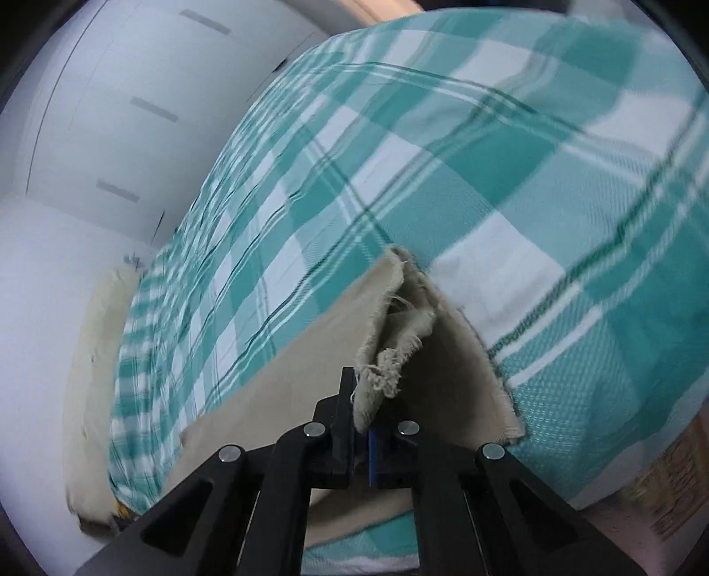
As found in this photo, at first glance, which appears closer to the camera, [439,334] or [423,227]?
[439,334]

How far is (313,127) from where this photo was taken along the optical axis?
40.3 centimetres

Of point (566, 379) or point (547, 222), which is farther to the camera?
point (547, 222)

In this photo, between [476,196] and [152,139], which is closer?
[476,196]

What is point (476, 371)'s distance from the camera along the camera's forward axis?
121 millimetres

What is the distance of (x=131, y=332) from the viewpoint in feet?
3.282

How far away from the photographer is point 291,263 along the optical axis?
31.5 centimetres

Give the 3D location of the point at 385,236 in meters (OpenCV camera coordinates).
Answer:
(0.022, -0.055, 0.217)

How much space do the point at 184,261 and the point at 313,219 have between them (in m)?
1.010

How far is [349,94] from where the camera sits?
1.158ft

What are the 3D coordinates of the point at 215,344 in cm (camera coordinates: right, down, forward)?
(-26.0, 7.2, 44.5)

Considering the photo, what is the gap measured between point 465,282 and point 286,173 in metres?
0.387

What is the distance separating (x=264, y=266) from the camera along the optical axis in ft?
1.206

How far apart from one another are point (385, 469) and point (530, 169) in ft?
0.605

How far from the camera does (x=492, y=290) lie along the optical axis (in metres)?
0.139

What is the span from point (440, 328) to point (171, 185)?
256.3 cm

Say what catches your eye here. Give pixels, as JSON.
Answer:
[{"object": "frayed leg hem", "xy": [390, 337]}]

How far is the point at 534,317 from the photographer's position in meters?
0.115
